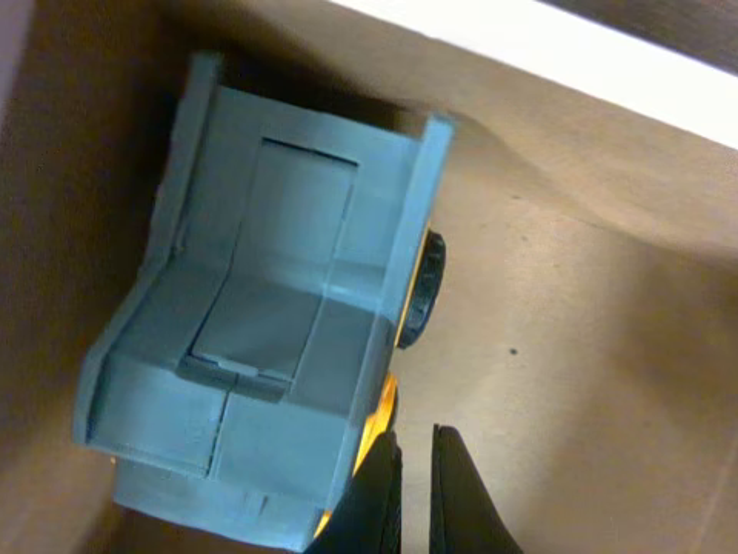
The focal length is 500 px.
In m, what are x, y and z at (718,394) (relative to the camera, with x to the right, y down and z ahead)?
(0.114, 0.038, 0.154)

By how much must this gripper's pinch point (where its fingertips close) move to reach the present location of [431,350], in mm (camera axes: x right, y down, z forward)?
(13, -12, 60)

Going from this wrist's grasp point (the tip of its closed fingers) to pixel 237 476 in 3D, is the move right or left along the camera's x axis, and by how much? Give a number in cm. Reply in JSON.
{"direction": "left", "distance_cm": 2.7}

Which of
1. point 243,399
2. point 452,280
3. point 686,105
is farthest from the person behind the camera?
point 452,280

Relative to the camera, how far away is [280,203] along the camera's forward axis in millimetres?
89

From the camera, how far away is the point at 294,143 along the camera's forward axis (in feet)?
0.288

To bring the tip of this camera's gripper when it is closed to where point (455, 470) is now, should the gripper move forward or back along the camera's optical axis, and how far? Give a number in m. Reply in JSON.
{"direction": "back", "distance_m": 0.021}

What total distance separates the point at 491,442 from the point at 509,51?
12.8cm

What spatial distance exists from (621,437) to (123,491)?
14.2cm

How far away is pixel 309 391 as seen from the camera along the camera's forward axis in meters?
0.080

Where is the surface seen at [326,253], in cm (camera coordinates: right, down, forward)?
(-0.7, -0.4, 8.9)

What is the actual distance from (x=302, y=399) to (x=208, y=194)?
0.039 meters

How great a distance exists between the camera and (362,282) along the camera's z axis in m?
0.089

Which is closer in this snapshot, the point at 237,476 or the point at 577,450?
the point at 237,476

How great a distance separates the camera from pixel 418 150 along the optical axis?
89mm

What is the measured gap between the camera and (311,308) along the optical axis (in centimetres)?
8.9

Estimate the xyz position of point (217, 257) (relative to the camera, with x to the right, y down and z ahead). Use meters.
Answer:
(-0.026, -0.003, 0.090)

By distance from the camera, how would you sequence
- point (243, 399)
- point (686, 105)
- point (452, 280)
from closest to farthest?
1. point (686, 105)
2. point (243, 399)
3. point (452, 280)

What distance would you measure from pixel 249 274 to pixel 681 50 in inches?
5.94

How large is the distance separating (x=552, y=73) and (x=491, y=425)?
0.122 m

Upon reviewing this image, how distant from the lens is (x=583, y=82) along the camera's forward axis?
0.059 metres

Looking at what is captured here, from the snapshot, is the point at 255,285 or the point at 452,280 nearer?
the point at 255,285

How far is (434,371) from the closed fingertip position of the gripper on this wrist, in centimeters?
6.2

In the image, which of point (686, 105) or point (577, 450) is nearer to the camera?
point (686, 105)

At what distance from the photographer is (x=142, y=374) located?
7.9 cm

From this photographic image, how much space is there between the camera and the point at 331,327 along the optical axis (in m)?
0.087
